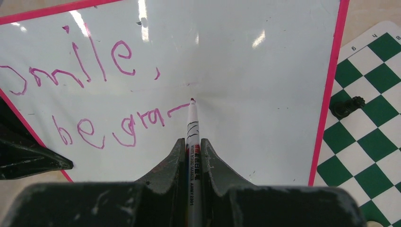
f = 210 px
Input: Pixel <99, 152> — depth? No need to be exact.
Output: Around 27 centimeters.
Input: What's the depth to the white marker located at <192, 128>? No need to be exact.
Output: 15 centimeters, roughly.
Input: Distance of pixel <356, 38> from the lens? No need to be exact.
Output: The depth is 33 centimeters.
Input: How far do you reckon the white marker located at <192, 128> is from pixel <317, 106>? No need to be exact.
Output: Roughly 13 centimeters.
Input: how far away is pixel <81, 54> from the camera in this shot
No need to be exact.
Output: I'd estimate 20 centimeters.
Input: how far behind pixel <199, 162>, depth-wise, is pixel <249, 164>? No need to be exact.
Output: 14 centimeters farther.
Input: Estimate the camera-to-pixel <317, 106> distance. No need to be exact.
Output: 20 centimeters.
